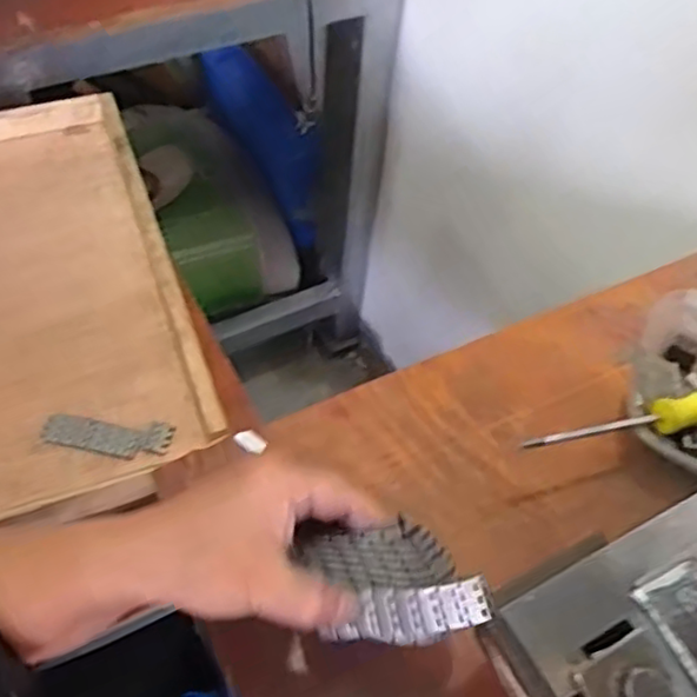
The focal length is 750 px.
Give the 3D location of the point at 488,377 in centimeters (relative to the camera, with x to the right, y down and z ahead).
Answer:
(9.4, 1.9, 50.2)

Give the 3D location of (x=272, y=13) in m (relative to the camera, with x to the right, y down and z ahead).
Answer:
(-0.087, -0.382, 0.851)

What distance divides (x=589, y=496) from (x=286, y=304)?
898 millimetres

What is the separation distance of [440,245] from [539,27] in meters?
0.395

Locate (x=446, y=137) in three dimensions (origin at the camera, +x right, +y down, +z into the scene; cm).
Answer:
(13.0, -27.9, 98.5)

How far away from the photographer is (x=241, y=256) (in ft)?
4.073

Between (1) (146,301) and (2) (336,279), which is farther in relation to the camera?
(2) (336,279)

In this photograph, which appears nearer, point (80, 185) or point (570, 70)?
point (80, 185)

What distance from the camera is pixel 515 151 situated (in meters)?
0.925

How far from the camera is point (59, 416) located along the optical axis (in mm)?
500

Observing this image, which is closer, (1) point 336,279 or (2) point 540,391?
(2) point 540,391

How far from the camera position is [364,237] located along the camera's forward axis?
1219 millimetres

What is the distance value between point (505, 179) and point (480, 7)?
0.217 meters

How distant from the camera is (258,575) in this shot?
1.036ft

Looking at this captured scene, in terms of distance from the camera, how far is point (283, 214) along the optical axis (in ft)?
4.412

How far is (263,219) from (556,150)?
0.572 m

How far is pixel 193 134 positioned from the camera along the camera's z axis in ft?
4.425

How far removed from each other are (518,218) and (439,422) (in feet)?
1.886

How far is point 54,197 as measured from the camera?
63.1 centimetres

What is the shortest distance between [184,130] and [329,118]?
31.4 centimetres

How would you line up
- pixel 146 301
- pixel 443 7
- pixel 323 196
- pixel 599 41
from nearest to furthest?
1. pixel 146 301
2. pixel 599 41
3. pixel 443 7
4. pixel 323 196

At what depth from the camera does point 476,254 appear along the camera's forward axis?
1073 mm

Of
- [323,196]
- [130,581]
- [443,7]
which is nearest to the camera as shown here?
[130,581]
